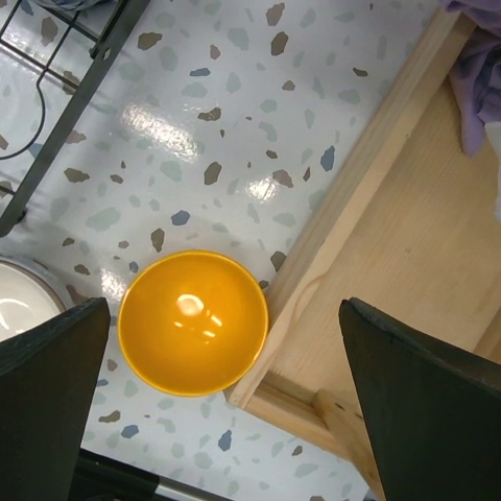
Q: Is a small leftward camera yaw a good way to centre the wooden tray at pixel (x=406, y=261)?
A: No.
Q: Is a right pan the correct fix for the wooden tray at pixel (x=406, y=261) being off-centre?
A: Yes.
